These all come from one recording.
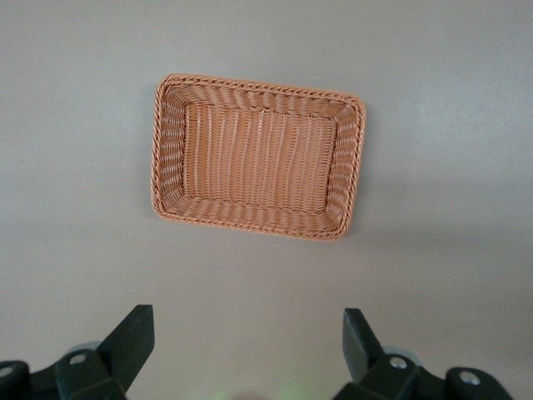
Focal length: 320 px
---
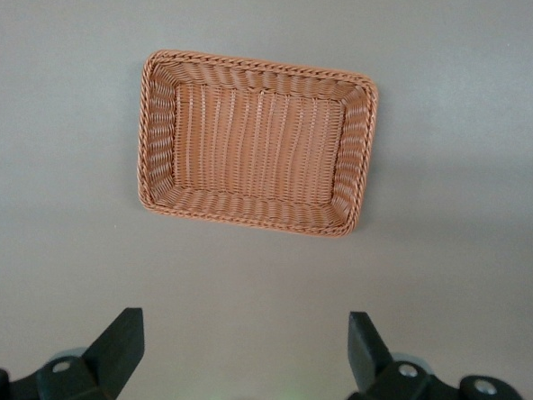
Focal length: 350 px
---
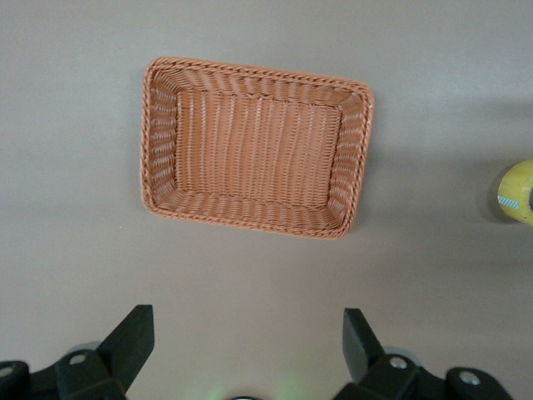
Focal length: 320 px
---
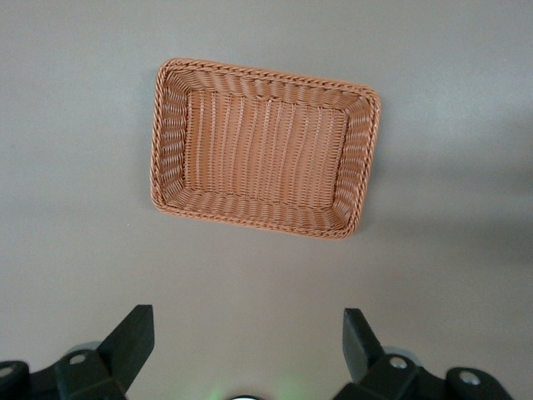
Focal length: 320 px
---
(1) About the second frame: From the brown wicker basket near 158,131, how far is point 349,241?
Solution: around 14.4 inches
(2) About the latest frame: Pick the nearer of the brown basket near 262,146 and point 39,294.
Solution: the brown basket near 262,146
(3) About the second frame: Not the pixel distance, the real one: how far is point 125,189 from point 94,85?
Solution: around 6.9 inches
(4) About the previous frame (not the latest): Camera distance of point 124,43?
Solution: around 20.4 inches
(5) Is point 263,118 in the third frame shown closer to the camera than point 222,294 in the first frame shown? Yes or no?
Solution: yes
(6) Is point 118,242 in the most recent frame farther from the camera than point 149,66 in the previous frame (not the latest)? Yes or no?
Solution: yes
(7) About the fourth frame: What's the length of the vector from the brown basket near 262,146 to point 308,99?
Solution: around 4.3 inches
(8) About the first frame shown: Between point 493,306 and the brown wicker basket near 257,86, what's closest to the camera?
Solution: the brown wicker basket near 257,86
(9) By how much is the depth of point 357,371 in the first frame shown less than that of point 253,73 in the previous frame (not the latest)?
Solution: 13.5 inches
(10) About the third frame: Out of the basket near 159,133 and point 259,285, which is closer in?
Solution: the basket near 159,133
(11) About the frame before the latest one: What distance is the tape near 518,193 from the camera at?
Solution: around 20.2 inches
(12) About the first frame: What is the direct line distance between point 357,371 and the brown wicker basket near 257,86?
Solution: around 18.4 inches
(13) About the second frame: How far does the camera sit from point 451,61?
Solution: around 21.1 inches
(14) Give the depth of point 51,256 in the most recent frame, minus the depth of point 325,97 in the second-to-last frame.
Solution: 4.9 inches
